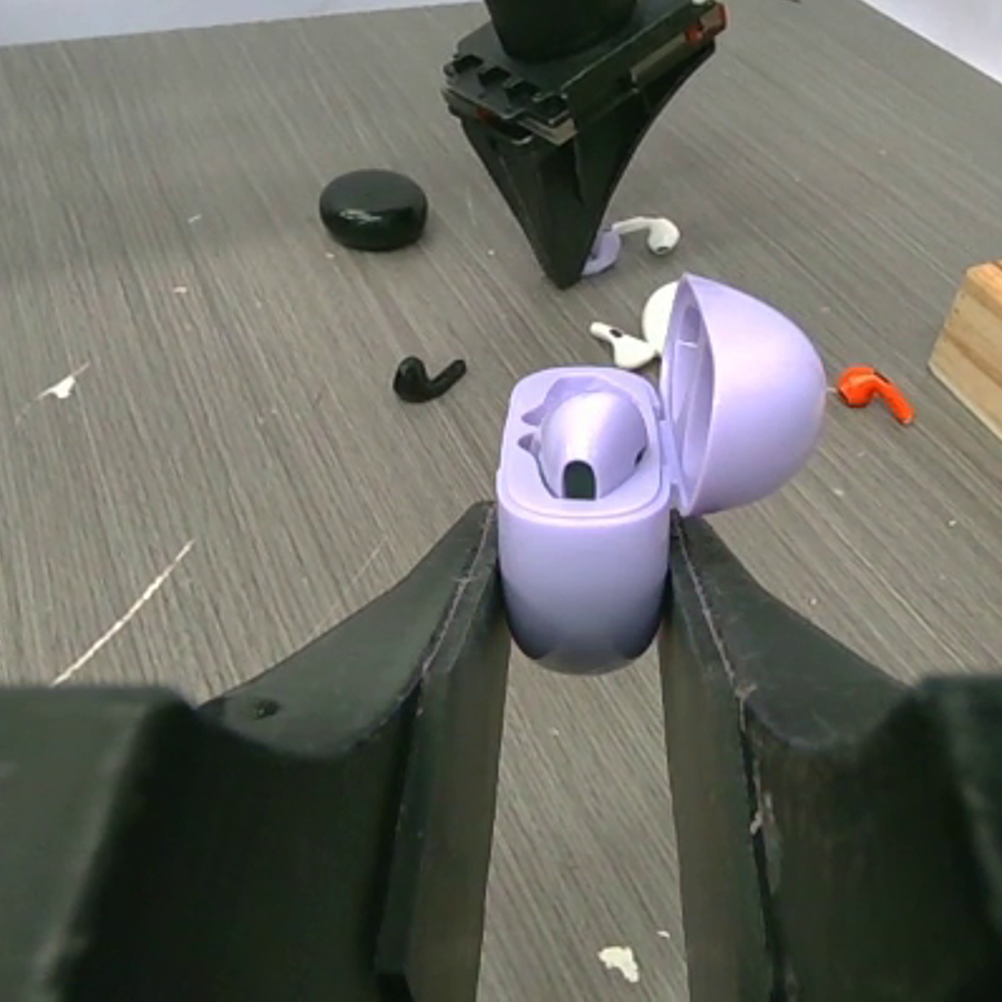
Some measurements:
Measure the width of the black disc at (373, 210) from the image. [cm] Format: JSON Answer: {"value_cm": 4.7}
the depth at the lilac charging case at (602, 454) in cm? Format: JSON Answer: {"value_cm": 11.2}
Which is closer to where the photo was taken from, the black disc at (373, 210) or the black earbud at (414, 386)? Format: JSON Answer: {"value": "black earbud"}
